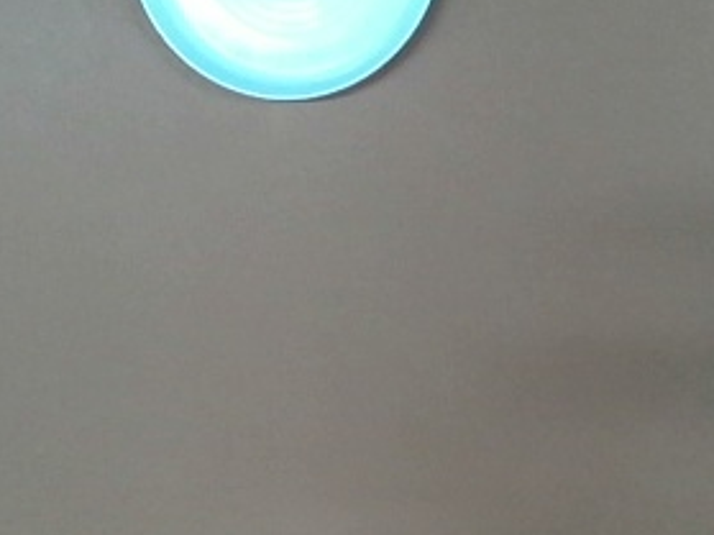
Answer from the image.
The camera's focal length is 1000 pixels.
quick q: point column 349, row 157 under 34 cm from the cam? no
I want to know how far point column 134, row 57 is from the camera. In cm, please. 61.8 cm
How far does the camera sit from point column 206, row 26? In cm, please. 60.3 cm
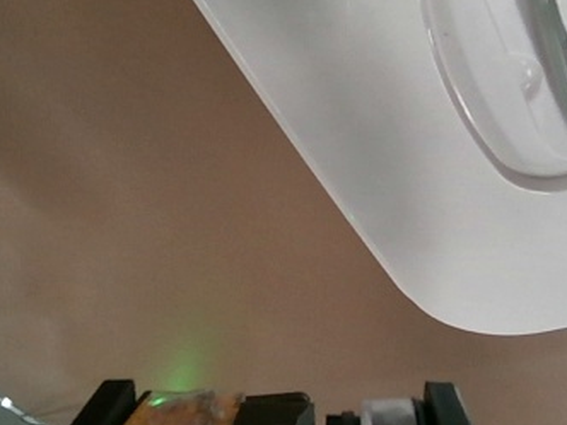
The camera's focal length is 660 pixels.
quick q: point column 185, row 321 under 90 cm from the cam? yes
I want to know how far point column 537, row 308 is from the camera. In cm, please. 33.1 cm
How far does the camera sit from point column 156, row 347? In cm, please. 71.0 cm
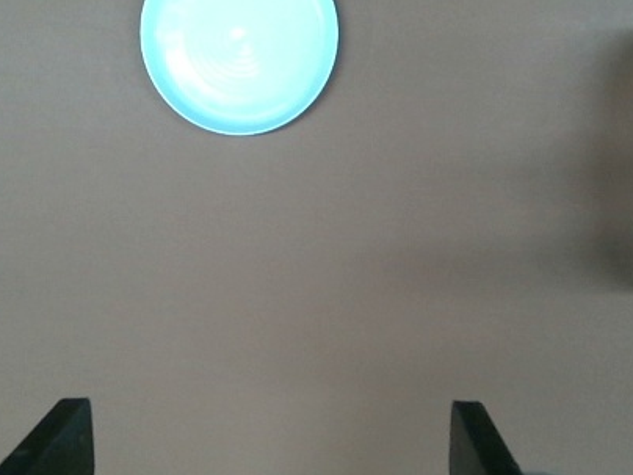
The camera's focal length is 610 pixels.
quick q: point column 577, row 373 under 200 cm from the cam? yes
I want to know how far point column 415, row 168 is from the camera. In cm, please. 59.2 cm
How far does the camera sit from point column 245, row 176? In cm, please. 59.8 cm
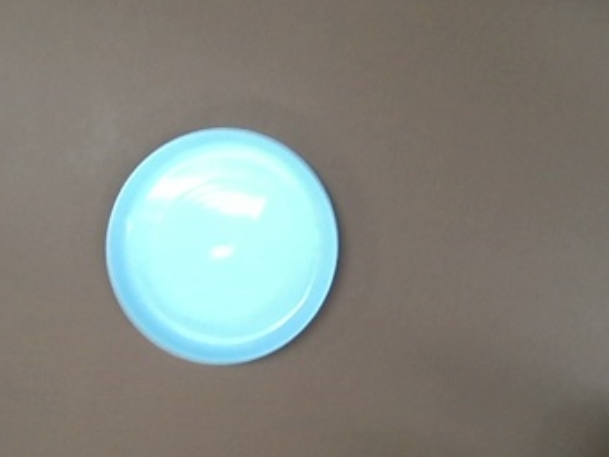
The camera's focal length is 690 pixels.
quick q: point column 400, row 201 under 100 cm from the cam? yes
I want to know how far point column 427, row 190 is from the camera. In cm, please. 55.6 cm
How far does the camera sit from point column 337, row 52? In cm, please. 56.5 cm
